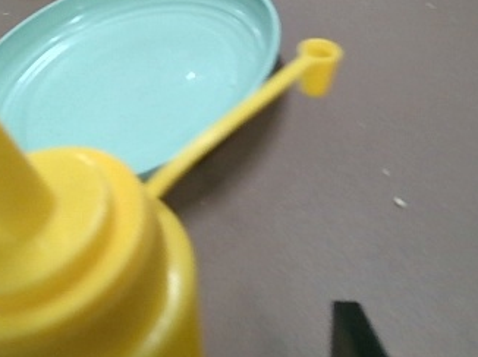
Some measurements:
**Is the mint green plate at pixel 128,66 supposed to come closer to the camera or go farther from the camera to get to the yellow squeeze bottle at pixel 53,275?**
Closer

**Is the yellow squeeze bottle at pixel 53,275 down or up from the mint green plate at pixel 128,66 as it appears in the image?**
Down

**left or right: which way must the mint green plate at pixel 128,66 be moved to line up with the gripper?**
Right

**Are the fingers to the left of the yellow squeeze bottle at pixel 53,275?**
No

